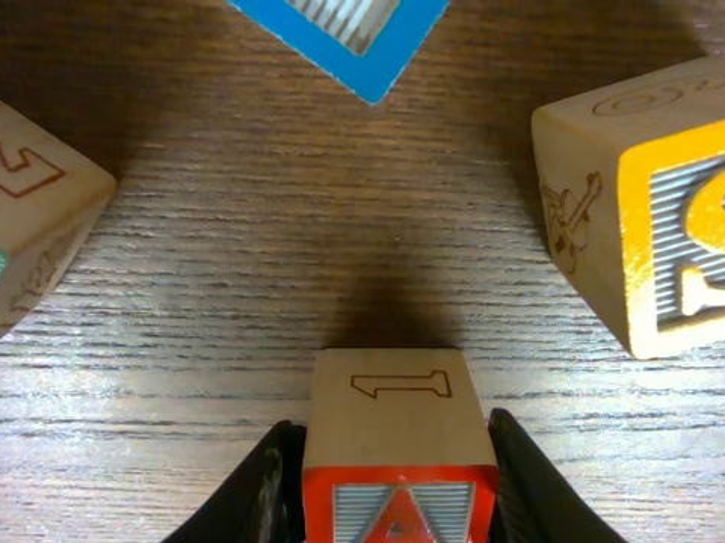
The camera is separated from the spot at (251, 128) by 3.2 inches.
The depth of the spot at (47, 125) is 3.2 inches.
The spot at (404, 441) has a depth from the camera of 3.0 inches.
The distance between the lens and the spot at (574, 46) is 2.9 inches.
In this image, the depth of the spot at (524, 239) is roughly 3.5 inches.
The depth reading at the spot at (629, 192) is 2.1 inches.
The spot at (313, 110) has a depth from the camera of 3.1 inches.
